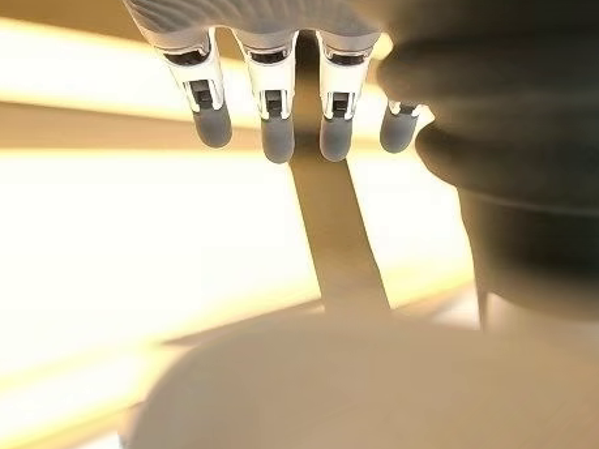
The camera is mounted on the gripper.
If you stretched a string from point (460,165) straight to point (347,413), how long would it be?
roughly 2.2 in

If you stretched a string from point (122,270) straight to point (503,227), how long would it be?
roughly 6.2 in

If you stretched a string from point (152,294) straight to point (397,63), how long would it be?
roughly 6.2 in

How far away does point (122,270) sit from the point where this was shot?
roughly 7.1 in

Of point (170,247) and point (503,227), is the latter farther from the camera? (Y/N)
N

